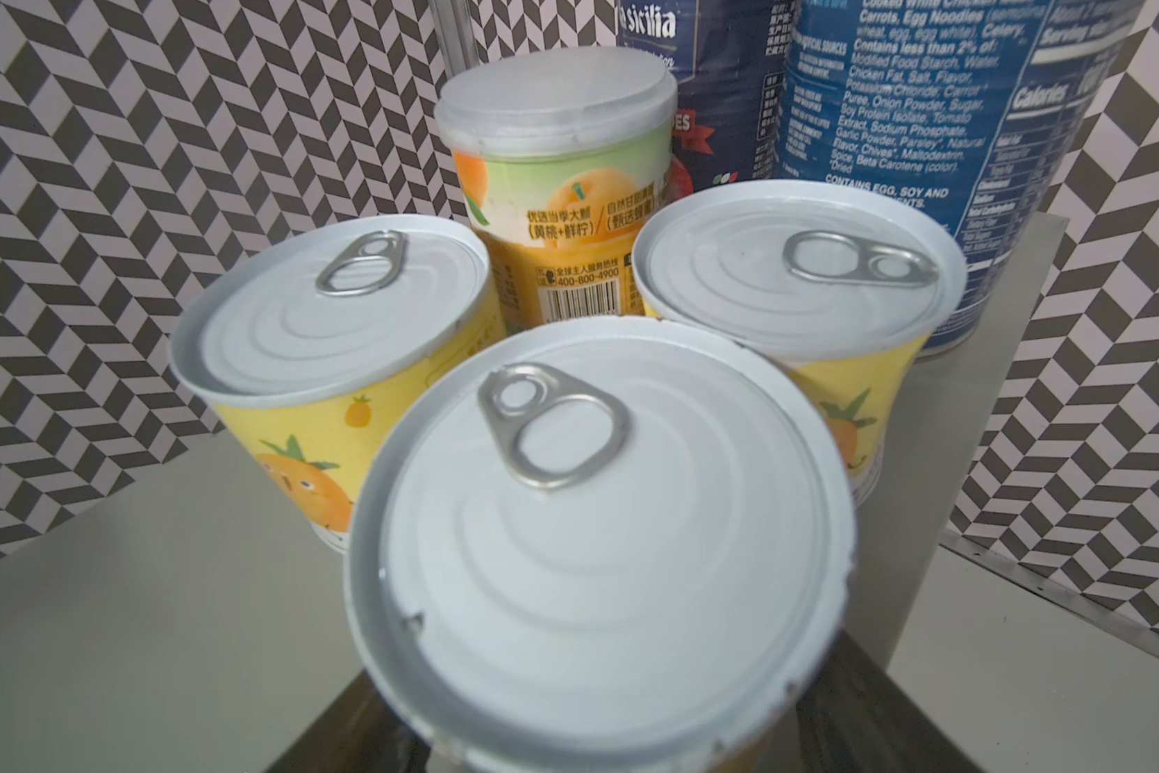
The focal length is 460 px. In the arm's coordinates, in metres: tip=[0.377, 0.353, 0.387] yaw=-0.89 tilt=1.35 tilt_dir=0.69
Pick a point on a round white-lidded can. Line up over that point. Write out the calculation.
Round white-lidded can: pixel (604, 525)
Spot straight below the gripper: (599, 648)
Error right in the image ≈ 0.004 m
Error up in the image ≈ 0.000 m
Image right, in the arm's axes = (cos(yaw), sin(yaw)) = (cos(-0.89), sin(-0.89)) = (0.629, -0.777)
Image up, in the arm's axes = (-sin(yaw), cos(yaw)) = (0.777, 0.629)
Move = error right × image right + error up × image up = 0.004 × (0.629, -0.777) + 0.000 × (0.777, 0.629) = (0.003, -0.003) m
Goal = tip + move = (0.377, 0.353) + (0.003, -0.003) = (0.380, 0.350) m
Distance to move = √(0.003² + (-0.003)²) = 0.004 m
Lined up before the move (within 0.02 m)? 0.004 < 0.02, so yes
